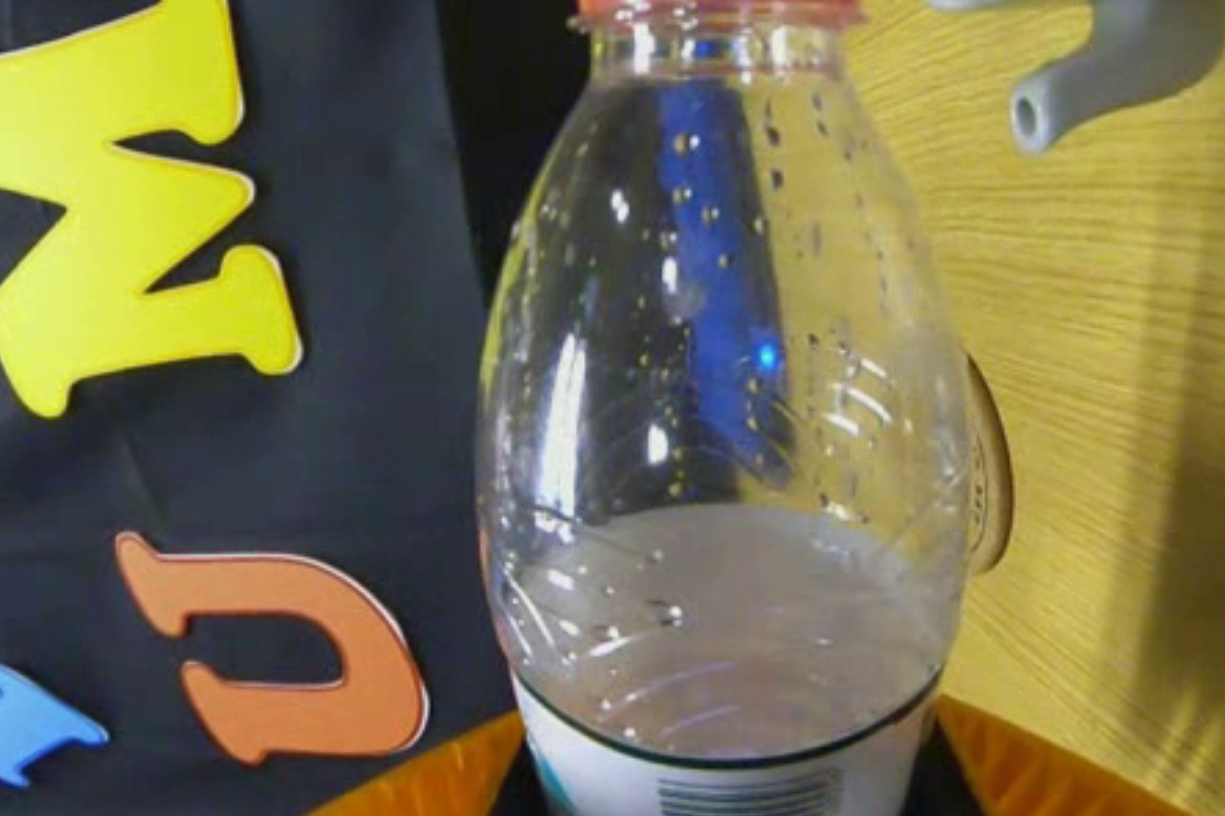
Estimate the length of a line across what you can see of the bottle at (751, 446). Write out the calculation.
Actual size ≈ 5.3 cm
Opposite edges: (478, 446), (964, 446)
Size in pixels = 964 - 478 = 486 px
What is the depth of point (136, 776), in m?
0.668
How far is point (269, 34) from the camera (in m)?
0.576
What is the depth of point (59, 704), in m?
0.640
